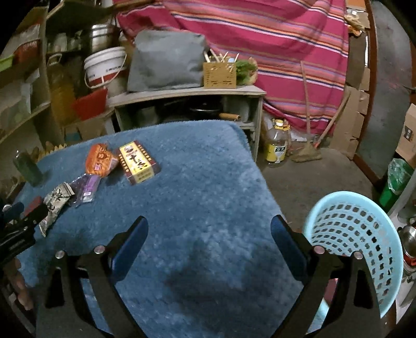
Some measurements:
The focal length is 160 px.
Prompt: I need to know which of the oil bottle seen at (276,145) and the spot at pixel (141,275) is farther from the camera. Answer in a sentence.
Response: Depth comparison of the oil bottle seen at (276,145) and the spot at pixel (141,275): the farther is the oil bottle seen at (276,145).

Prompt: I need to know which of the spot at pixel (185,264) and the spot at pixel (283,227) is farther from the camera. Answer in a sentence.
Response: Depth comparison of the spot at pixel (185,264) and the spot at pixel (283,227): the farther is the spot at pixel (185,264).

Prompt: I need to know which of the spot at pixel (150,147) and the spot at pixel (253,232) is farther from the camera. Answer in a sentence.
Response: Depth comparison of the spot at pixel (150,147) and the spot at pixel (253,232): the farther is the spot at pixel (150,147).

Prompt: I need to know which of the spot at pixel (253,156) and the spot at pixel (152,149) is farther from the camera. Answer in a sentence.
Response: Depth comparison of the spot at pixel (253,156) and the spot at pixel (152,149): the farther is the spot at pixel (253,156).

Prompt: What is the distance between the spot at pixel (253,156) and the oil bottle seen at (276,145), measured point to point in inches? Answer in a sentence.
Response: A straight line from the spot at pixel (253,156) to the oil bottle seen at (276,145) would be 9.5 inches long.

